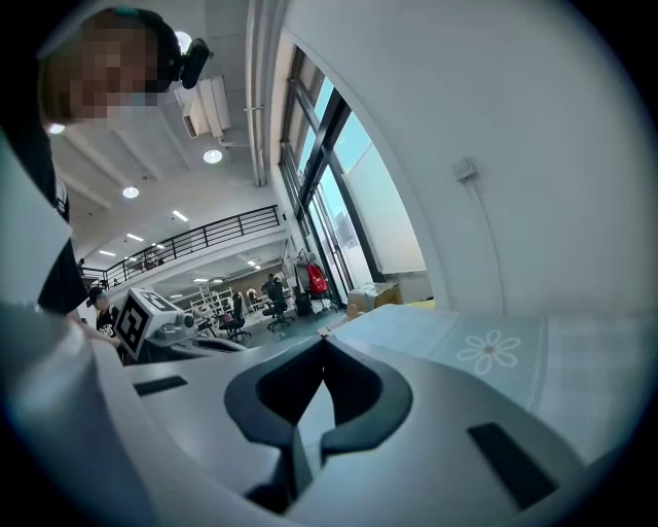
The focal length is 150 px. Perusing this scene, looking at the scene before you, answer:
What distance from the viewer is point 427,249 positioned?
75.3cm

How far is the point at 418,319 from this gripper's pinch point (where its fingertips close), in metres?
0.576

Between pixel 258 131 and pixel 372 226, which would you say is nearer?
pixel 372 226

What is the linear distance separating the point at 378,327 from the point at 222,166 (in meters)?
5.849

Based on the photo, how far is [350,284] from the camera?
2.527 meters

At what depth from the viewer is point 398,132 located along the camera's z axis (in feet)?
2.114

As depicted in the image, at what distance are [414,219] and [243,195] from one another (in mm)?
5134

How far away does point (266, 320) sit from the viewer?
3825 millimetres

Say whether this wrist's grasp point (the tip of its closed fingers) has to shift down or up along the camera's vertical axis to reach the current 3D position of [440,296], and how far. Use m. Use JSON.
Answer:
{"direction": "down", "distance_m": 0.141}

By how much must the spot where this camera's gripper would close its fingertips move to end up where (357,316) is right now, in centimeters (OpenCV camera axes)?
(27.6, 45.1, 127.8)

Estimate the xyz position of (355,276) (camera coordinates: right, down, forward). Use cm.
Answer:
(40.7, 21.4, 232.5)

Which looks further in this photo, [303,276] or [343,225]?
[303,276]

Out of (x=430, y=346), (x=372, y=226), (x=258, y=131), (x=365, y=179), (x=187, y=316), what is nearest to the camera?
(x=187, y=316)

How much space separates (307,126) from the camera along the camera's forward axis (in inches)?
95.83

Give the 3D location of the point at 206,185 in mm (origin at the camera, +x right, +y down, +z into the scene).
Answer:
(-3729, -2335, 3733)

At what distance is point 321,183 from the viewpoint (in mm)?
2399

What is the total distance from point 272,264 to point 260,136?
3.570 meters

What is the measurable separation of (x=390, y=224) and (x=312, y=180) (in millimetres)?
1742

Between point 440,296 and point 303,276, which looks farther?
point 303,276

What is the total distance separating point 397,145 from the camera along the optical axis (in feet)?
2.263

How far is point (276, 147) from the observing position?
366.9 cm

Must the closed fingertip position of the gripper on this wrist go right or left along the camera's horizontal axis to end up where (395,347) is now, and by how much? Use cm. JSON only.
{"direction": "right", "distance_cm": 21.6}

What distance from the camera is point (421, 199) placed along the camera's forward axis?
2.305 ft

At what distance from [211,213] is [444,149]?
542.5cm

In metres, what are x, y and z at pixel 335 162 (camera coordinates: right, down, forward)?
(0.094, -1.284, 1.789)

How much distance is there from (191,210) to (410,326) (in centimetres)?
569.0

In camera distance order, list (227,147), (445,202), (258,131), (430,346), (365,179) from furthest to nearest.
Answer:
(227,147)
(258,131)
(365,179)
(445,202)
(430,346)
